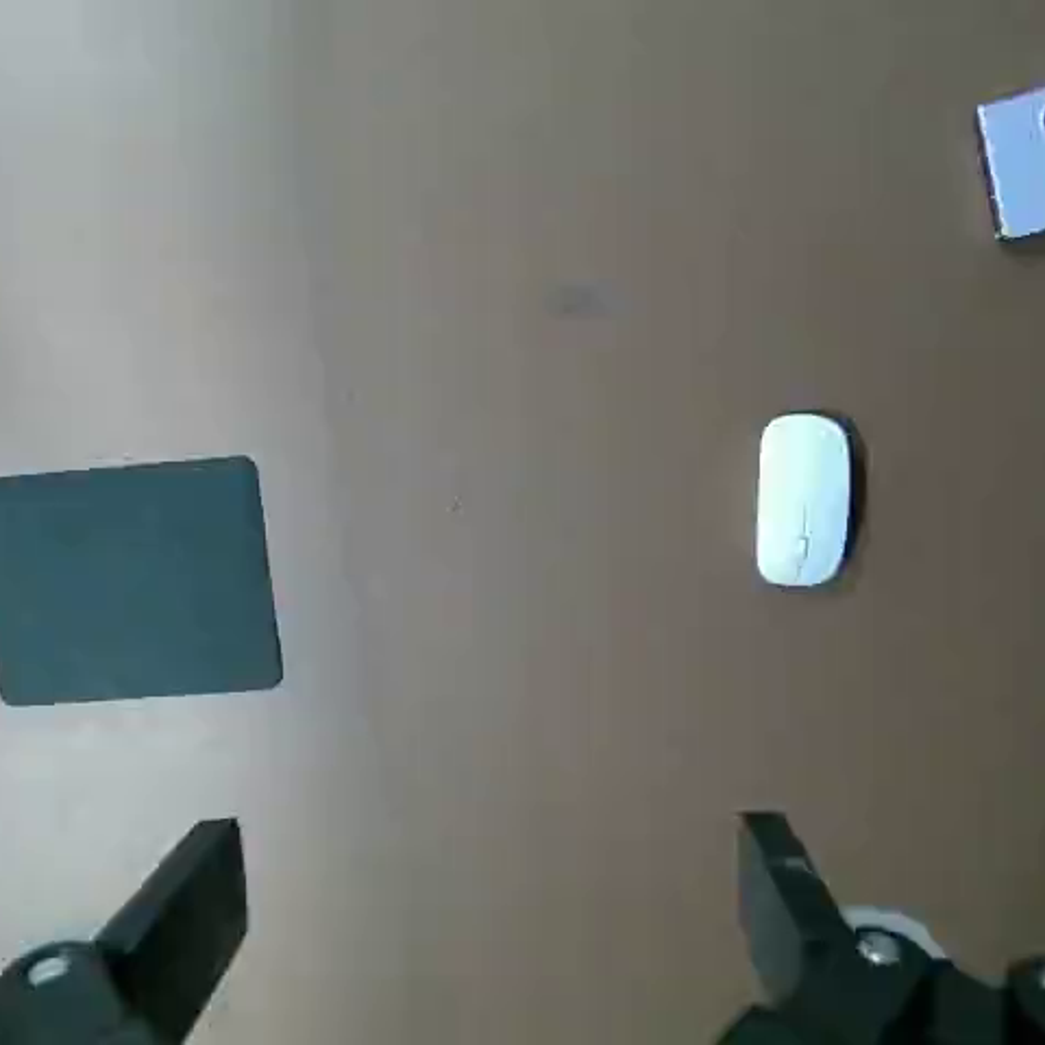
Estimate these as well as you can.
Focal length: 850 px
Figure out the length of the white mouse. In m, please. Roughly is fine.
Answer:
Around 0.11 m, longest side.
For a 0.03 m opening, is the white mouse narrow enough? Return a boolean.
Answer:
False
